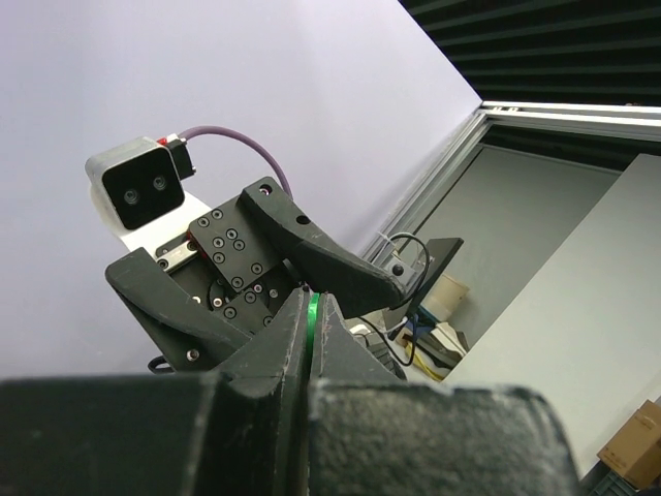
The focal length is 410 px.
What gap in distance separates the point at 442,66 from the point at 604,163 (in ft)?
8.97

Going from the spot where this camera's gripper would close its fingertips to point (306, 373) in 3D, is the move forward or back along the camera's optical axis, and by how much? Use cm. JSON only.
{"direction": "back", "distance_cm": 6.6}

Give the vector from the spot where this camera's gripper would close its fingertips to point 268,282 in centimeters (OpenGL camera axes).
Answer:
(-3.1, -0.1, -9.1)

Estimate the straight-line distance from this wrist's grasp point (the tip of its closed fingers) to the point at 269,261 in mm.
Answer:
93

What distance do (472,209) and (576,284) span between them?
4.263ft

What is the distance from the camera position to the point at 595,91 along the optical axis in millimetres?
2612

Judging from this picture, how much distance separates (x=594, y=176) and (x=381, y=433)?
11.359 ft

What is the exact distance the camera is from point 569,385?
2062 mm

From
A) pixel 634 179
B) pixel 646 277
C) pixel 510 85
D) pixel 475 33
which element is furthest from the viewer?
pixel 510 85

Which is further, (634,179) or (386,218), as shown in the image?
(634,179)

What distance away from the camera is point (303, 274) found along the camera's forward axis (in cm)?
23.1

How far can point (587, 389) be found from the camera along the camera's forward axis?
2002 mm

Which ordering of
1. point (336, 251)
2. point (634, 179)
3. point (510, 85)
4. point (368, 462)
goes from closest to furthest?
1. point (368, 462)
2. point (336, 251)
3. point (634, 179)
4. point (510, 85)

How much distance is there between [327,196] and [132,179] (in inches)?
21.94

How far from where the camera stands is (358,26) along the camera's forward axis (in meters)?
0.69

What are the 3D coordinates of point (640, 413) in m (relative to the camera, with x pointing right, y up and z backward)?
(1.299, -0.669, -1.668)

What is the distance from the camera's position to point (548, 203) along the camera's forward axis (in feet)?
9.81

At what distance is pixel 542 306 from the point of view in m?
2.42

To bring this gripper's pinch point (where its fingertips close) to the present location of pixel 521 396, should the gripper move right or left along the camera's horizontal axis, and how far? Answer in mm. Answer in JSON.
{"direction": "right", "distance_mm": 21}

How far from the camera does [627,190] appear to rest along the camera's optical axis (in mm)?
2480

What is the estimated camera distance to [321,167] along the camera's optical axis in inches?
29.44

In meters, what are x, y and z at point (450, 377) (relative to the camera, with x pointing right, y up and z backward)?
(0.769, -0.784, -2.540)

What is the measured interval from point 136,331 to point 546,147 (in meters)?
3.39

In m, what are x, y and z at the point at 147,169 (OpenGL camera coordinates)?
(-0.104, 0.047, -0.232)

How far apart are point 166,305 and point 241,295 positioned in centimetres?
4.7

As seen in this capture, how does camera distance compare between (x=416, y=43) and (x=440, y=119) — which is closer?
(x=416, y=43)

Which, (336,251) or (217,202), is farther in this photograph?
(217,202)
